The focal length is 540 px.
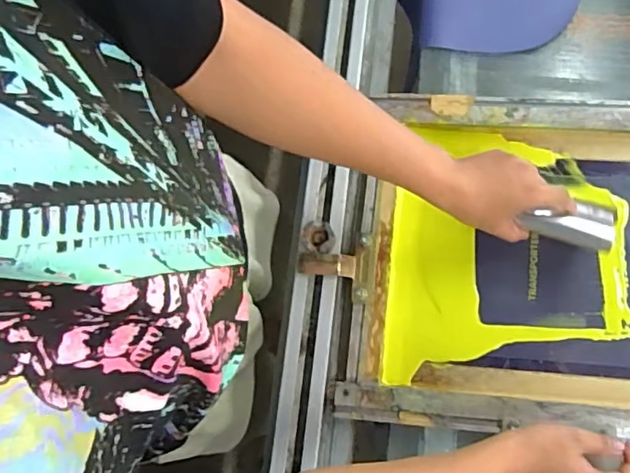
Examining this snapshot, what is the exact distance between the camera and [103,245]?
0.935 feet

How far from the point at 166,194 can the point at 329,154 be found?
0.508ft

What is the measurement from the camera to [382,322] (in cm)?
62.8

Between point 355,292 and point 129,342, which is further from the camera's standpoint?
point 355,292

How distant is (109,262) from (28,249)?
1.76 inches

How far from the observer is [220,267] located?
426 mm

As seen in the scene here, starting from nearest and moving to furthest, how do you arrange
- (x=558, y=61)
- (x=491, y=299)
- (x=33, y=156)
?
(x=33, y=156)
(x=491, y=299)
(x=558, y=61)

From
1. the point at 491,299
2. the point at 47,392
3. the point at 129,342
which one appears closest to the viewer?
the point at 47,392

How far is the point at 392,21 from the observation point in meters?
0.755

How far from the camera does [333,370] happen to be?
66.4cm

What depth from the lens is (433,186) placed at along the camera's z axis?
479mm

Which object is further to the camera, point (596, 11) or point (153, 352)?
point (596, 11)

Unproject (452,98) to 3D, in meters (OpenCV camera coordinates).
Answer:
(0.178, -0.176, 0.671)

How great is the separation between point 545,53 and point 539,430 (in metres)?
0.506

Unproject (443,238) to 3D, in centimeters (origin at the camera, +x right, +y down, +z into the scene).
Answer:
(16.1, 0.3, 65.1)

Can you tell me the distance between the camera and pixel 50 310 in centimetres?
28.6

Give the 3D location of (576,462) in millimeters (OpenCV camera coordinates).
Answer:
(242, 210, 464)

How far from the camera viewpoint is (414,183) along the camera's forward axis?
479 mm

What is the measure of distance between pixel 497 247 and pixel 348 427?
0.927 ft

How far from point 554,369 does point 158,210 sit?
47.0 centimetres

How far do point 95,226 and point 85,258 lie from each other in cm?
1.6

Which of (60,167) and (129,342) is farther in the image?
(129,342)

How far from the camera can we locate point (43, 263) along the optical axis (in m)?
0.256
